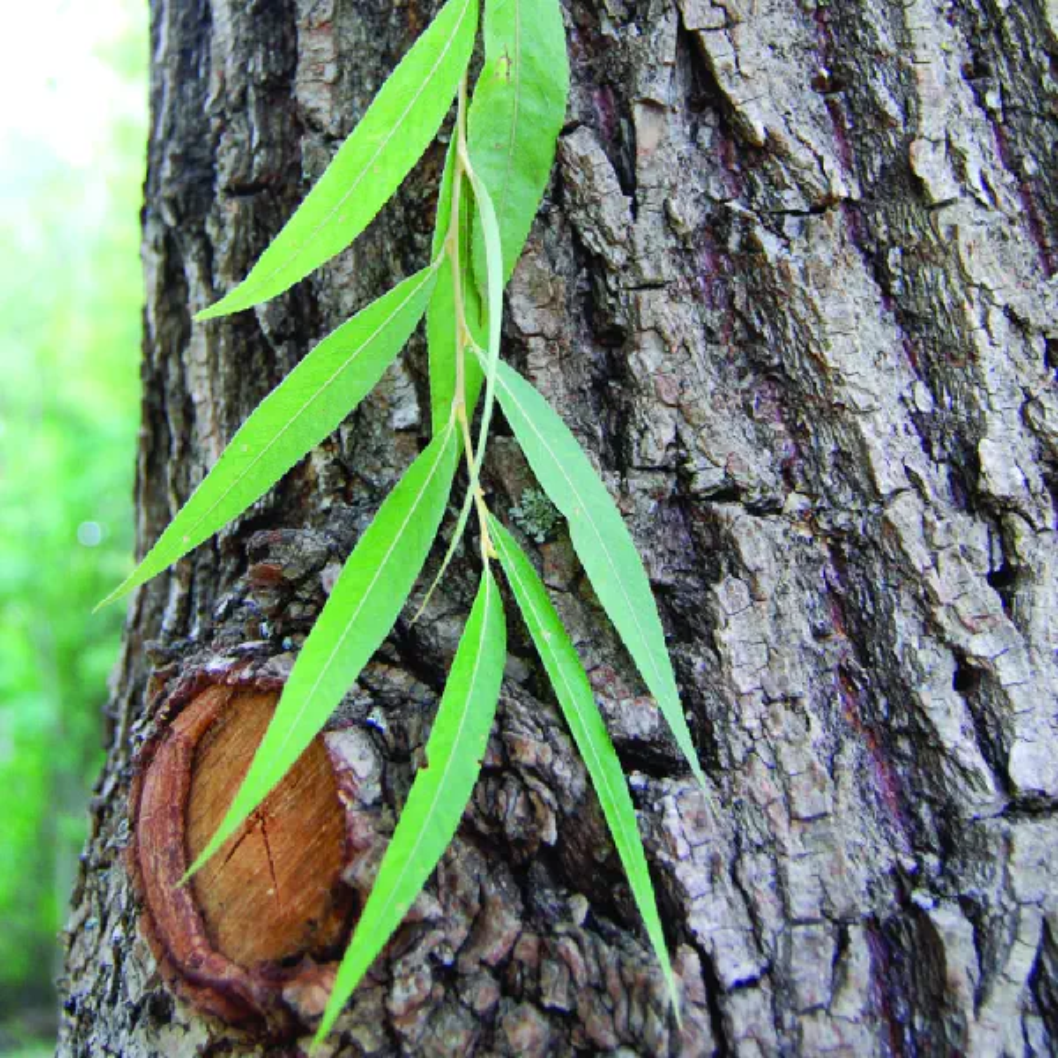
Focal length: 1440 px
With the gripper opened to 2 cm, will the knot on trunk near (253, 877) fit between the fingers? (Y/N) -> N
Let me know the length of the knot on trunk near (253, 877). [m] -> The longest side of the knot on trunk near (253, 877) is approximately 0.076 m.
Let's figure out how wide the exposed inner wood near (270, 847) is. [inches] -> The real width of the exposed inner wood near (270, 847) is roughly 1.3 in.
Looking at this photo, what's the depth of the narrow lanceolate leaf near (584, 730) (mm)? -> The distance from the camera to the narrow lanceolate leaf near (584, 730) is 300 mm.
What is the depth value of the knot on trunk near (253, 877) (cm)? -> From where the picture was taken, the knot on trunk near (253, 877) is about 30.2 cm away.
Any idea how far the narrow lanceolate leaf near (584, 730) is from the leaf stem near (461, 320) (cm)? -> As the crow flies, the narrow lanceolate leaf near (584, 730) to the leaf stem near (461, 320) is 9.4 cm.
